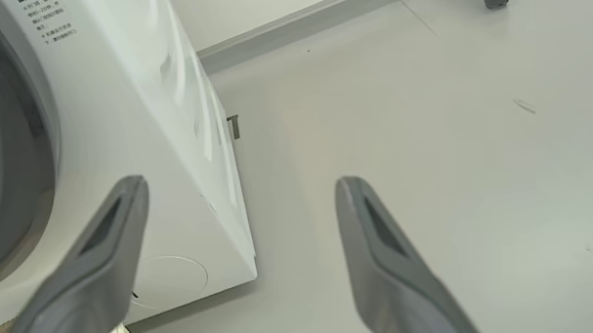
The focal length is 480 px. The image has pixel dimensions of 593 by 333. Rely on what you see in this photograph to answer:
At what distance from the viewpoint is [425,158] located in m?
0.734

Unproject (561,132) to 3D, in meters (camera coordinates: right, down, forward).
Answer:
(0.353, -0.047, 0.701)

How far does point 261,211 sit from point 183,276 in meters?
0.191

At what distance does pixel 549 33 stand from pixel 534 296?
50.2 cm

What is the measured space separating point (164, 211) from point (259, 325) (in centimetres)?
19.9

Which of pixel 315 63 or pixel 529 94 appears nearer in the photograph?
pixel 529 94

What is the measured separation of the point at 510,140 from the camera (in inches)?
28.20

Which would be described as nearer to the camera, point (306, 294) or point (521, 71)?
point (306, 294)

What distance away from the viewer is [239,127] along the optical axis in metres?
0.918

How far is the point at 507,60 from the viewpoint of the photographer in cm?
84.2

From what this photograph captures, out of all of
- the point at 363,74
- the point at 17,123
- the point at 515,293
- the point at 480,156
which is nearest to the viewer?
the point at 17,123

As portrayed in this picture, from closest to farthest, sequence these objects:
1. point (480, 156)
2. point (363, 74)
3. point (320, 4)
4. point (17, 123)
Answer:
point (17, 123)
point (480, 156)
point (363, 74)
point (320, 4)

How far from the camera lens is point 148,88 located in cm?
43.8

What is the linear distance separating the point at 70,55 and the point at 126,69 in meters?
0.048

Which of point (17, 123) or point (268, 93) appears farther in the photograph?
point (268, 93)

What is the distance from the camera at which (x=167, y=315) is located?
644 millimetres

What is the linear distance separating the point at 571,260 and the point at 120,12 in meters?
0.541

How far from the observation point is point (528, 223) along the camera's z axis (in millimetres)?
615

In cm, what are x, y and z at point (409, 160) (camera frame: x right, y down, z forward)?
(16.4, -0.9, 74.0)

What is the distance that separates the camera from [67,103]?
398mm

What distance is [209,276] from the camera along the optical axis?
23.43 inches

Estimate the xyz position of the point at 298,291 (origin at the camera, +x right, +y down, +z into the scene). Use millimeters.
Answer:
(1, 158, 623)

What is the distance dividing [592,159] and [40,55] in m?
0.651
